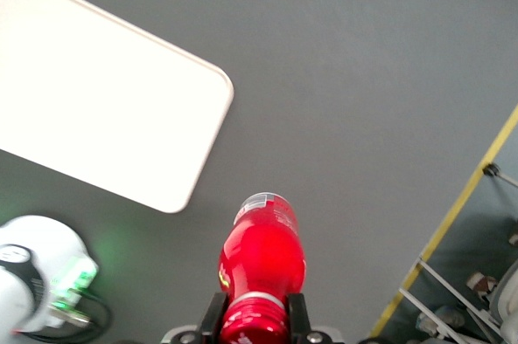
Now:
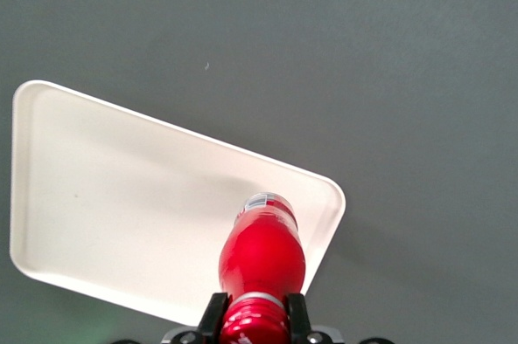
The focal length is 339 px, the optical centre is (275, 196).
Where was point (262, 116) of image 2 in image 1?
[165, 10]
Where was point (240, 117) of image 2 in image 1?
[148, 8]
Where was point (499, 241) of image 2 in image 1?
[332, 129]
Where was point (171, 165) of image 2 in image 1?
[91, 39]
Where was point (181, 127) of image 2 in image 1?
[102, 9]
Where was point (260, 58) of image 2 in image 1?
out of view
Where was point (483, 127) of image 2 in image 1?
[316, 40]
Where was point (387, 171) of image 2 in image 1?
[253, 65]
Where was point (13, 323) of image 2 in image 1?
out of view
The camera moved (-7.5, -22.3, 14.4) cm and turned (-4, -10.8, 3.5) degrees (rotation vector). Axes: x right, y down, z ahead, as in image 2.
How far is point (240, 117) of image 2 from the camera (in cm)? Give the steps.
Same point in image 1: (148, 8)
Lens distortion: small
With the camera's turn undone = (148, 8) rotated by (4, 10.8, -3.5) degrees = (202, -7)
Disparity in y = -7 − 117 = -124 px
Pixels from centre = -7 − 196 = -203 px
Depth = (focal length × move down − pixels from centre × move ahead) ÷ disparity = (339 × (-22.3) − (-203) × 14.4) ÷ (-124) = (-7559.7 − (-2923.2)) ÷ (-124) = -4636.5 ÷ (-124) = 37.4 cm
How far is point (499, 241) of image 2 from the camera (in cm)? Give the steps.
Same point in image 1: (332, 129)
Lens distortion: small
With the camera's turn undone = (332, 129) rotated by (4, 10.8, -3.5) degrees = (397, 94)
Disparity in y = 94 − 241 = -147 px
Pixels from centre = 94 − 196 = -102 px
Depth = (focal length × move down − pixels from centre × move ahead) ÷ disparity = (339 × (-22.3) − (-102) × 14.4) ÷ (-147) = (-7559.7 − (-1468.8)) ÷ (-147) = -6090.9 ÷ (-147) = 41.4 cm
